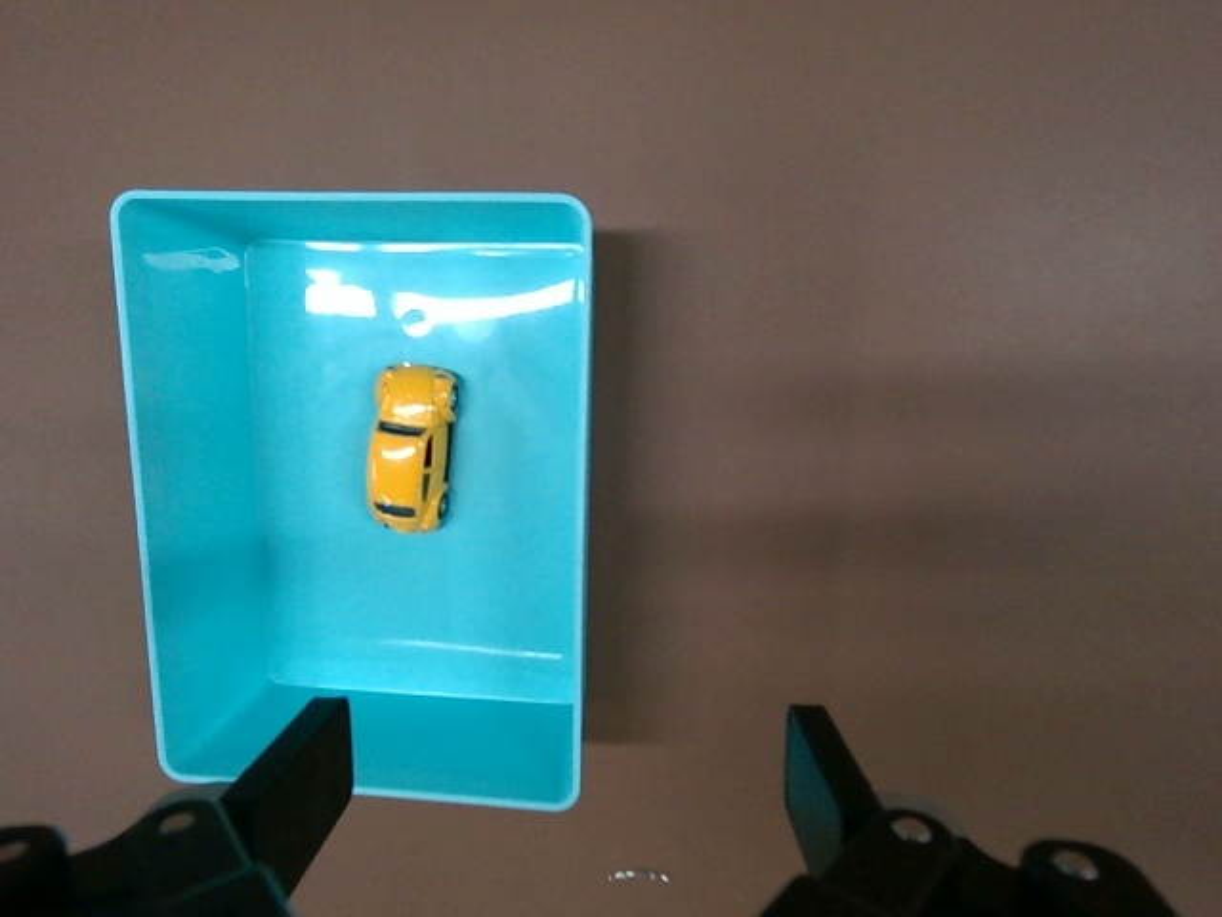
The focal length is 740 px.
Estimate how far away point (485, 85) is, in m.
0.44
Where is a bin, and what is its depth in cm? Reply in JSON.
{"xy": [193, 497], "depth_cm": 43.0}
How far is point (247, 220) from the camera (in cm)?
40.6
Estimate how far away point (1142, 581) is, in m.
0.46
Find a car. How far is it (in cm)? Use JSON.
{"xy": [411, 447], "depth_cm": 44.2}
